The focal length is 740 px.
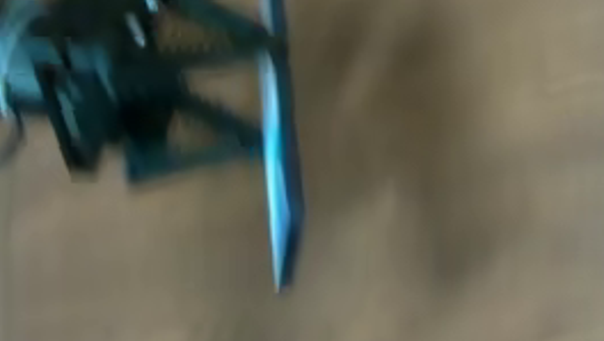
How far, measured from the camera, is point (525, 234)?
1.245ft

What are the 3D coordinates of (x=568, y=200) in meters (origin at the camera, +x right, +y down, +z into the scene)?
(0.135, 0.015, 0.361)

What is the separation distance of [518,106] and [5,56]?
0.25 meters

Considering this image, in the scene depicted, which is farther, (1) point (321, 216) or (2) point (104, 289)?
(2) point (104, 289)

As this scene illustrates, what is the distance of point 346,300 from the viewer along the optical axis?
0.48 meters

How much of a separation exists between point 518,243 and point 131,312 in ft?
1.47

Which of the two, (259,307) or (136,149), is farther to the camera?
(259,307)

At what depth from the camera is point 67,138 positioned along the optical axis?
1.260 feet

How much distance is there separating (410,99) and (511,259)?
4.87 inches

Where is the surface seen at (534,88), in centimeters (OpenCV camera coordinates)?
(12.4, -4.4, 38.4)

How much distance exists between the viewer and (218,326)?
603 millimetres

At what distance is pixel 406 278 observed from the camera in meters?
0.45

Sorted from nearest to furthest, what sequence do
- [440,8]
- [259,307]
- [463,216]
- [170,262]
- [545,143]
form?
1. [545,143]
2. [463,216]
3. [440,8]
4. [259,307]
5. [170,262]

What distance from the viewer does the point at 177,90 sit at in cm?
38.3

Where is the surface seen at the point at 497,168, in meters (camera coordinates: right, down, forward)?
(0.108, -0.001, 0.397)

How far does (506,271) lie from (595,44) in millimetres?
126

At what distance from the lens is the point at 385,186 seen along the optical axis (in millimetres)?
466

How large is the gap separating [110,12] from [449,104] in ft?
0.65

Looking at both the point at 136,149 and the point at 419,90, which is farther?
the point at 419,90

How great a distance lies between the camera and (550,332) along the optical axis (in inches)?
14.24

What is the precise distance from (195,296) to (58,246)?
31.0 cm

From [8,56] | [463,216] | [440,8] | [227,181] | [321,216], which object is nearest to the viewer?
[8,56]

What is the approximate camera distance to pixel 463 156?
418 millimetres
